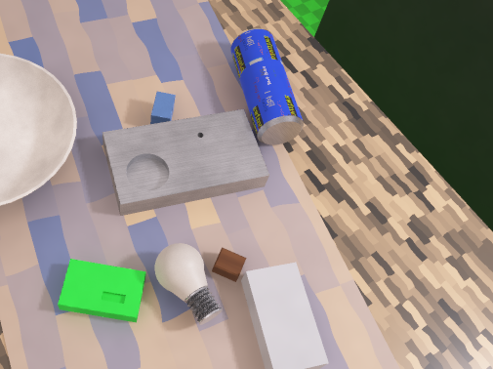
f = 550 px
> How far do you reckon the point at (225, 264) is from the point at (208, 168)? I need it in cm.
10
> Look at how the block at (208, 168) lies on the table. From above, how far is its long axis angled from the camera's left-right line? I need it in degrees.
19
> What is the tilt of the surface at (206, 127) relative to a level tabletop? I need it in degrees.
0
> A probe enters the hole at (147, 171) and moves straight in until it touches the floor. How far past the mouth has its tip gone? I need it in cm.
1
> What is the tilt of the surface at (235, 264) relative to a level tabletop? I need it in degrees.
1
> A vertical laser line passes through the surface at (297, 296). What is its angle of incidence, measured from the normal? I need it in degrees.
0
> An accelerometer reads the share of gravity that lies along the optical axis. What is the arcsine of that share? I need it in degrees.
59
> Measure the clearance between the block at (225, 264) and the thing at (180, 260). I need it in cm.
1
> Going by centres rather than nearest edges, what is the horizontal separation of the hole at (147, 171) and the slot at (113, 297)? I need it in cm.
13
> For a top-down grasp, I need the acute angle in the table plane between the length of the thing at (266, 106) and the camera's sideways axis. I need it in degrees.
76
